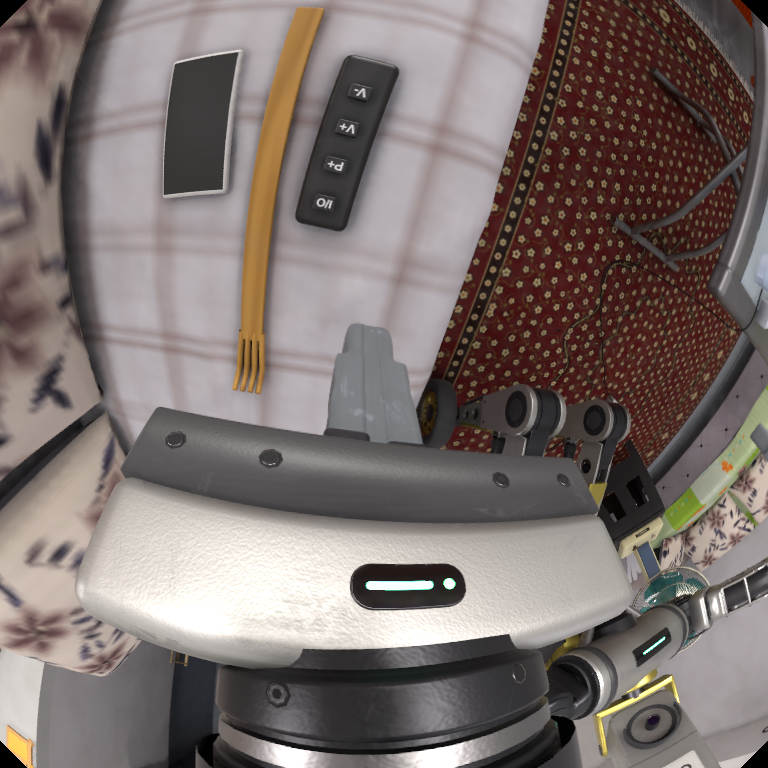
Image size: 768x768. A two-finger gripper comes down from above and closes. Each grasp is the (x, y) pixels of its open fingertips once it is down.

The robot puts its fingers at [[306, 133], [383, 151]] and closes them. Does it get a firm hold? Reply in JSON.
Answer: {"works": true}

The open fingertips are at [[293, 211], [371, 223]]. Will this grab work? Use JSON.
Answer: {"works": false, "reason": "off_balance"}

